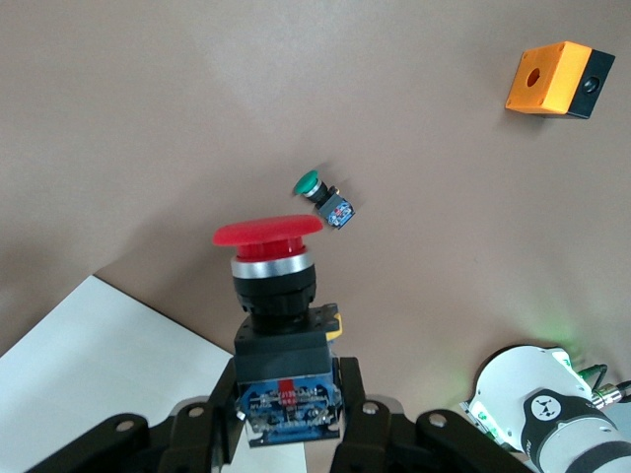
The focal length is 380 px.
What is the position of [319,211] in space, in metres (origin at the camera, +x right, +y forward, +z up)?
(0.003, 0.493, 0.035)

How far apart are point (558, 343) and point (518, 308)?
0.114 m

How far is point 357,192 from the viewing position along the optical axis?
519 millimetres

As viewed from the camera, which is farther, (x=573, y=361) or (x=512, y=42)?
(x=573, y=361)

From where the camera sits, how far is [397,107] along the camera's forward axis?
1.601ft

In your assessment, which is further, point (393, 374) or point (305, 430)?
point (393, 374)

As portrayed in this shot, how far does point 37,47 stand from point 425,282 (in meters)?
0.572

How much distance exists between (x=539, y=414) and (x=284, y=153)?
500 mm

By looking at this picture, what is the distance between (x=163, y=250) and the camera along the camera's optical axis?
20.18 inches

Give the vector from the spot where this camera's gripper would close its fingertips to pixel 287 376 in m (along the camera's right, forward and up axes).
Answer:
(0.001, -0.035, 0.013)

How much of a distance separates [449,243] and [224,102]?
36.5cm

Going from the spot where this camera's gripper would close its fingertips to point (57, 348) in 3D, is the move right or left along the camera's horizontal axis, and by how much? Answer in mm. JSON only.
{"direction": "left", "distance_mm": 251}

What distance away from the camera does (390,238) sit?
0.547 m

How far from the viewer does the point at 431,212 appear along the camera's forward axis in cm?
54.1

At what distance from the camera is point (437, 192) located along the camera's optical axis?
532 mm

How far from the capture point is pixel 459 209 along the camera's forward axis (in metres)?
0.544

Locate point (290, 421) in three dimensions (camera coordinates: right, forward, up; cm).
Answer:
(-0.9, 13.1, -6.3)

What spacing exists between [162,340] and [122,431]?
0.423 meters

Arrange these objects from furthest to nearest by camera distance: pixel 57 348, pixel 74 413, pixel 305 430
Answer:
pixel 57 348 > pixel 74 413 > pixel 305 430

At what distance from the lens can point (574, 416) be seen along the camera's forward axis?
50.3 cm

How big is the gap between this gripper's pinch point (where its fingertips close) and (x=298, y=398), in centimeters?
3.5

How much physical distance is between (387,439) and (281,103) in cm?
43.3

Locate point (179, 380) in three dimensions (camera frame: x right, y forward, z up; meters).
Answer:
(-0.165, 0.455, -0.171)

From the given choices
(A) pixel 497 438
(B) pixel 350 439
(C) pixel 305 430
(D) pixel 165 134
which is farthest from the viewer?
(A) pixel 497 438

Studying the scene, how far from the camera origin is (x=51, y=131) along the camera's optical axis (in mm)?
449

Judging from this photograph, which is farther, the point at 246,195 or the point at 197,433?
the point at 246,195

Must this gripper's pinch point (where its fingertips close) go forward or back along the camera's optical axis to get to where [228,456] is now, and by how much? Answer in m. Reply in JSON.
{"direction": "back", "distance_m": 0.038}
